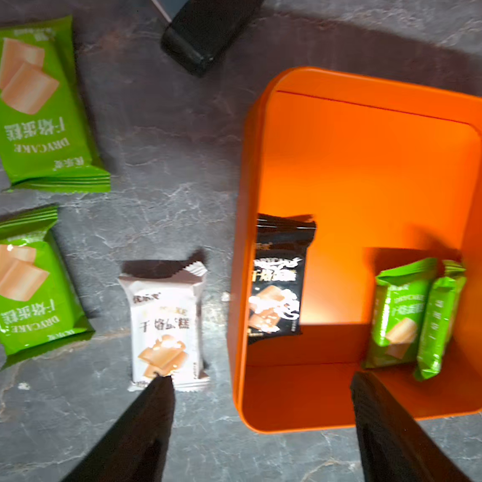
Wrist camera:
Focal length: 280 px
Measure how far the green packet at (21, 58) is from the gripper's fingertips.
7.2 inches.
Fingertips: closer than 8 inches to the white packet at (164, 300)? (Y/N)
Y.
Measure how far the box at (422, 172) is from the gripper's fingertips.
7.4 inches.
How far is the black packet at (285, 237) in front of your fingers, counting only the gripper's forward direction?
4.0 inches.
sideways offset the black packet at (285, 237) vs gripper
Right 0.5 inches.
